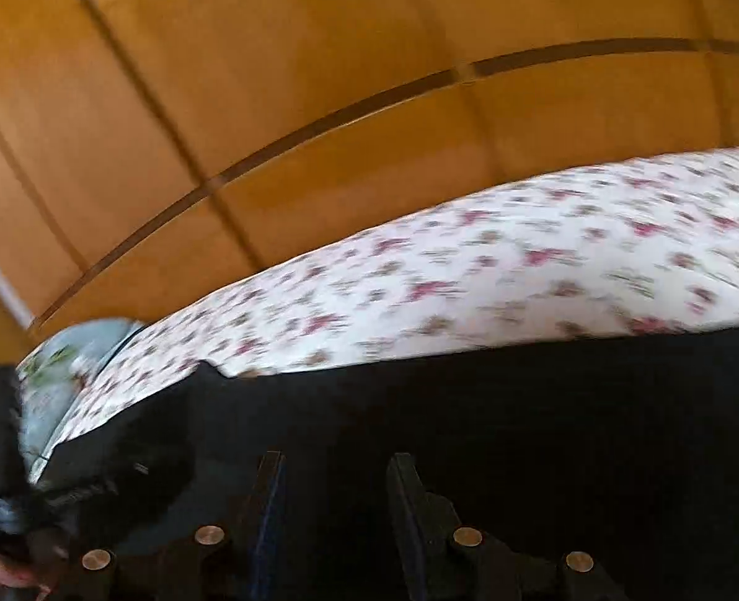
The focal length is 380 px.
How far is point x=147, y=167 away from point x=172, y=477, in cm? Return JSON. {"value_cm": 49.8}
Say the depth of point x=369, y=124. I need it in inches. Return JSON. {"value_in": 17.8}
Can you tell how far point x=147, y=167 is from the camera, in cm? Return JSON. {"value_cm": 51.4}
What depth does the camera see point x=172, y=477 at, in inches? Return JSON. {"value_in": 8.9}
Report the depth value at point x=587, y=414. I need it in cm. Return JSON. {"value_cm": 15.8}
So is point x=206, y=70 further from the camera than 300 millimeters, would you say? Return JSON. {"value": true}
